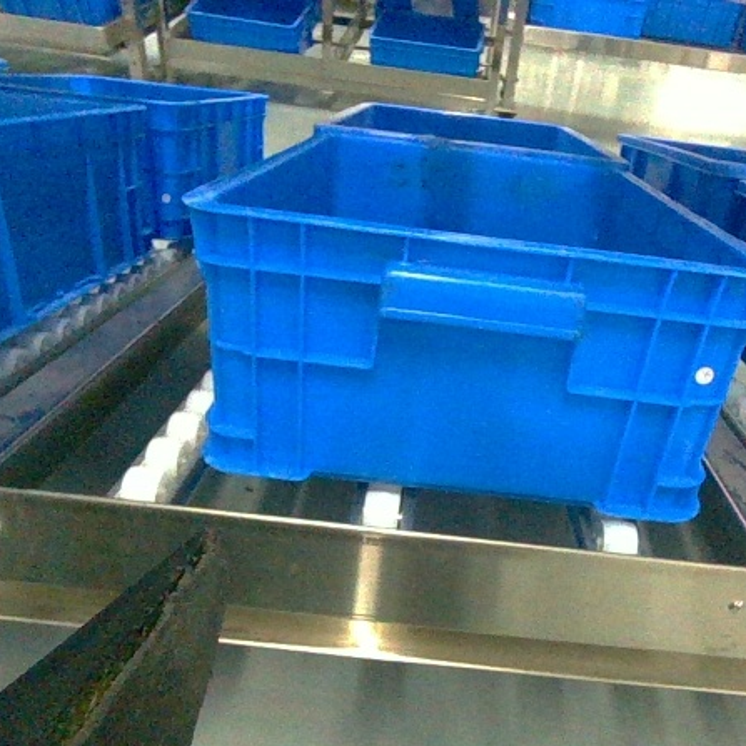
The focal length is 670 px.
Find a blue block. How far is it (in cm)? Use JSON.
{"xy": [421, 329], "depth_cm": 35.8}
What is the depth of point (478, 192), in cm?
72.1
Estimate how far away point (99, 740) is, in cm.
6.8
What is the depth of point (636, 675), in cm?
38.4
